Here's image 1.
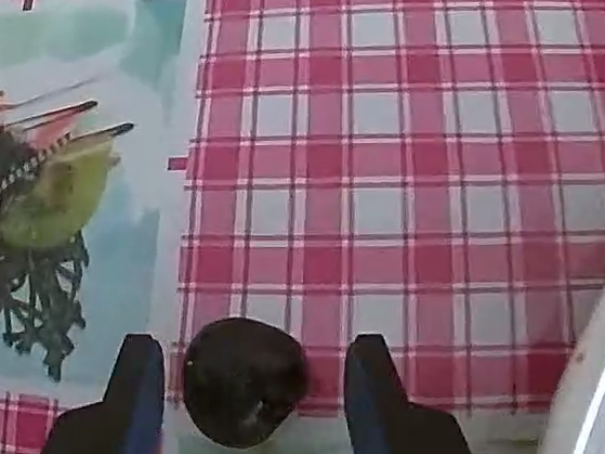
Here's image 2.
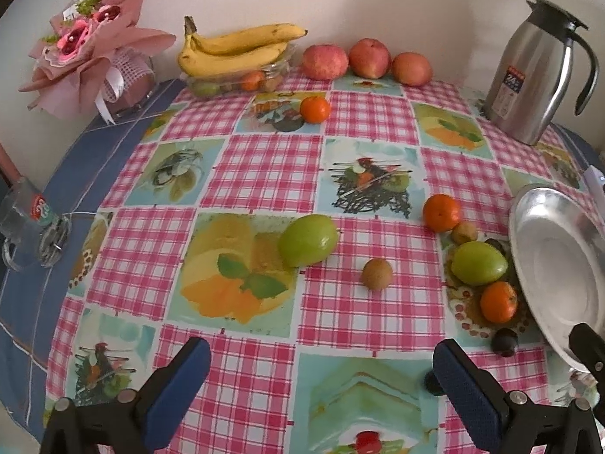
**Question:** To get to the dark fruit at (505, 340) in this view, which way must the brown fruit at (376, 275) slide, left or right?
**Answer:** right

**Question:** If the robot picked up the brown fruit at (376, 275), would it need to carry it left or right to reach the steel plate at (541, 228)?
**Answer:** right

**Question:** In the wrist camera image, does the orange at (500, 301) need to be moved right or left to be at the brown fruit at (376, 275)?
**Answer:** left

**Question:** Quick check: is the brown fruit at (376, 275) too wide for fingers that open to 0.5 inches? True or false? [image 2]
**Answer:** true

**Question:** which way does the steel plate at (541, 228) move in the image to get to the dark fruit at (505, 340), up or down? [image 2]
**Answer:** down

